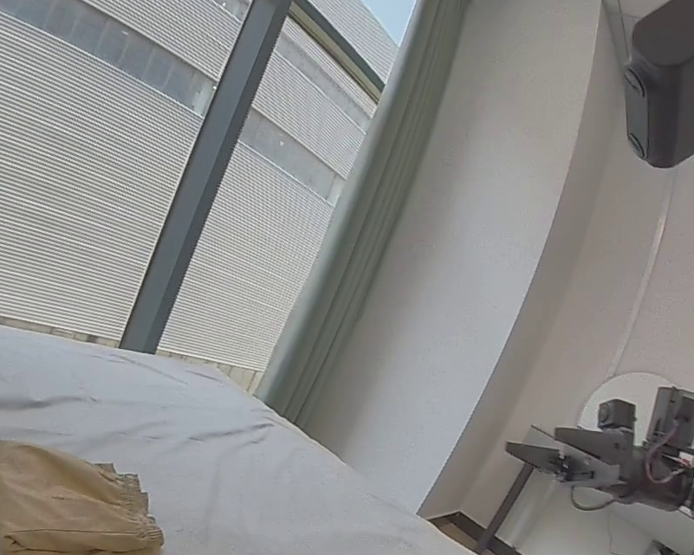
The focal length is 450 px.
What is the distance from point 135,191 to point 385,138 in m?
1.25

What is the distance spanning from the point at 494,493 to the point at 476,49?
8.075ft

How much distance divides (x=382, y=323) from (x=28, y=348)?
1.74m

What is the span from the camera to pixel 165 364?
1.55m

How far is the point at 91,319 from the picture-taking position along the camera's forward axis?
4.962 ft

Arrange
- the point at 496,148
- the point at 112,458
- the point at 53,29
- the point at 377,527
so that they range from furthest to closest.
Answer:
the point at 496,148
the point at 53,29
the point at 377,527
the point at 112,458

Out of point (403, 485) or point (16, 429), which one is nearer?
point (16, 429)

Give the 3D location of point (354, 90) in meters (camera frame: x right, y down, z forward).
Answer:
(0.079, -0.942, 2.338)

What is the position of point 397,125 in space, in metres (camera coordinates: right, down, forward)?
(0.273, -0.747, 2.340)

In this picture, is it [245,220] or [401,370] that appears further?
[401,370]

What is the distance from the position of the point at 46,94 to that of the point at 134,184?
0.46 metres

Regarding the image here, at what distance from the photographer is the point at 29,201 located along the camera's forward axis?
1.22m

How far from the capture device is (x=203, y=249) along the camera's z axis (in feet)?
5.77

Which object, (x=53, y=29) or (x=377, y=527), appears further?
(x=53, y=29)

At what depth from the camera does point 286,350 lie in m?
2.14

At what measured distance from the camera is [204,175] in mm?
1671

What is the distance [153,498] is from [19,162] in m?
1.16

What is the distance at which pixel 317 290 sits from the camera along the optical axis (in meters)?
2.18

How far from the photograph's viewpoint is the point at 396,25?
8.263 ft

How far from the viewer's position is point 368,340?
7.912ft

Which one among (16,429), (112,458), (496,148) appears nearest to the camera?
(16,429)

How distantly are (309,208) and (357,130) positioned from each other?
50.6 cm

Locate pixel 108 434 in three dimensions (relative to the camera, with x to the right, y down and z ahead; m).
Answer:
(-0.477, 0.322, 0.799)
